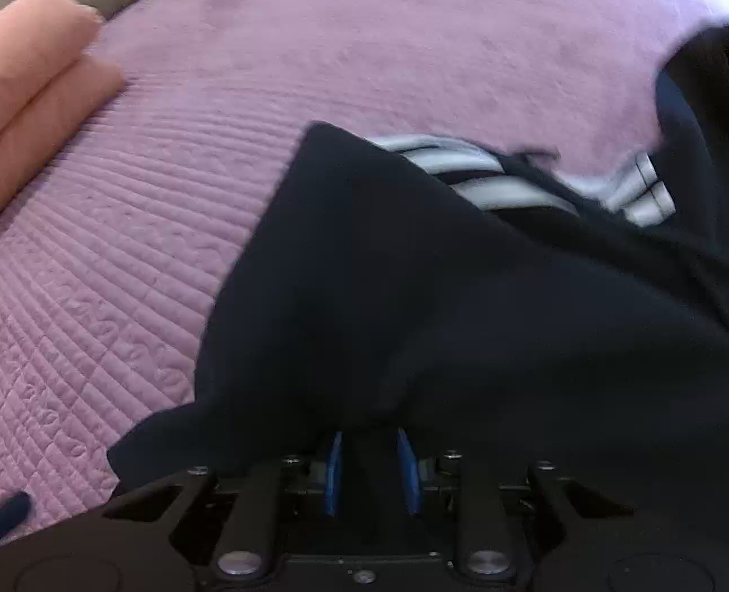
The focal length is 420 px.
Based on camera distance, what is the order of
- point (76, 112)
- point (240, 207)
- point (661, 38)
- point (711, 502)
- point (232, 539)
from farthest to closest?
point (76, 112) → point (661, 38) → point (240, 207) → point (711, 502) → point (232, 539)

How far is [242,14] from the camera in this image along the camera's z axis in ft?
1.40

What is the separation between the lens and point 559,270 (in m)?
0.12

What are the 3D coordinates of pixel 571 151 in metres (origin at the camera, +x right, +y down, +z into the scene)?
(0.124, -0.090, 0.222)

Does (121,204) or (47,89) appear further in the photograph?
(47,89)

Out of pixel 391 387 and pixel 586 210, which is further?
pixel 586 210

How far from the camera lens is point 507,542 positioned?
0.06 meters

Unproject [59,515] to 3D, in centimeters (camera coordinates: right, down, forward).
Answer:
(-16.1, 10.9, 15.4)

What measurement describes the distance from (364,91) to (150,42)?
0.40 meters

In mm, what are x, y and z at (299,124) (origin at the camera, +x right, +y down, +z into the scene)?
(-44, -117, 268)

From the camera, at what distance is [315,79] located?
0.30m

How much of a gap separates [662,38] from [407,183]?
430 millimetres

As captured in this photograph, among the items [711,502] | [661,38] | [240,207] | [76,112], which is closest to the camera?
[711,502]

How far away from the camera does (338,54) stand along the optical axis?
0.32m

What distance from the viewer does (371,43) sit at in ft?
1.05

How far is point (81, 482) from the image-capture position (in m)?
0.16

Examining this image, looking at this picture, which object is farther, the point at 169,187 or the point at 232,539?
the point at 169,187

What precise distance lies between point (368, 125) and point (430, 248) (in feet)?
0.53

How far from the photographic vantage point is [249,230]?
0.22 meters

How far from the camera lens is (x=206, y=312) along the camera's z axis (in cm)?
20.0

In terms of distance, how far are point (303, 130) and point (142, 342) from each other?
0.17 meters

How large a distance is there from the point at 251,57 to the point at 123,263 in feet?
0.78

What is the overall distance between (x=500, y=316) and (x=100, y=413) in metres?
0.19
